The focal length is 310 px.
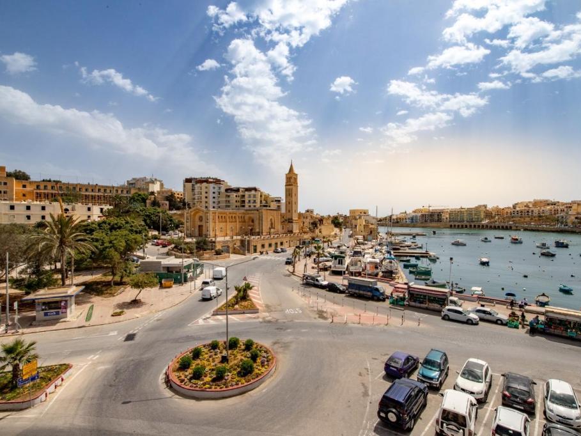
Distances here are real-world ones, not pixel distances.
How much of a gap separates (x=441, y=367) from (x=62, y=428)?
17252 mm

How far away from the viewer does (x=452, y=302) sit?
92.9ft

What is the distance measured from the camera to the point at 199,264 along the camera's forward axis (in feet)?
145

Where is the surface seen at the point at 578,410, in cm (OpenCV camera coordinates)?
(1173, 785, 1218)

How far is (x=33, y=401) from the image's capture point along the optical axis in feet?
47.0

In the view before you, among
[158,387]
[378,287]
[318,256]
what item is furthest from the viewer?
[318,256]

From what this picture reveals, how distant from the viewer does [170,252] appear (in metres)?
58.9

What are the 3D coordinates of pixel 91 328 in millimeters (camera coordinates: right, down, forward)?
(-15593, 8742, 24256)

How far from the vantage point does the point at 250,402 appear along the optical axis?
14188 millimetres

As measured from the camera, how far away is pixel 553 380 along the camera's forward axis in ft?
45.6

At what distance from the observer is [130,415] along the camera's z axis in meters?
13.4

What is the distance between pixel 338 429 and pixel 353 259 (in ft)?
120

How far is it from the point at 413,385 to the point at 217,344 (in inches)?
461

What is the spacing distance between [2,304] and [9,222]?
127 ft

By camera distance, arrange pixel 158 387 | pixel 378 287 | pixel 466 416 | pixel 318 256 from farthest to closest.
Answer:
pixel 318 256 → pixel 378 287 → pixel 158 387 → pixel 466 416

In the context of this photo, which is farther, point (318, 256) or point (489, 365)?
point (318, 256)

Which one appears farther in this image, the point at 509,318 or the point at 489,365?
the point at 509,318

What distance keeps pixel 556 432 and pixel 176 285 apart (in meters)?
36.2

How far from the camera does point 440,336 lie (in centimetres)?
2174

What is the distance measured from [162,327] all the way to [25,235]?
2125cm

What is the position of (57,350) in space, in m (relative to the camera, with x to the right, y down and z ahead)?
(-15.19, 8.69, 20.23)

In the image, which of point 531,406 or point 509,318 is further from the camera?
point 509,318

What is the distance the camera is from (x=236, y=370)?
16485 mm
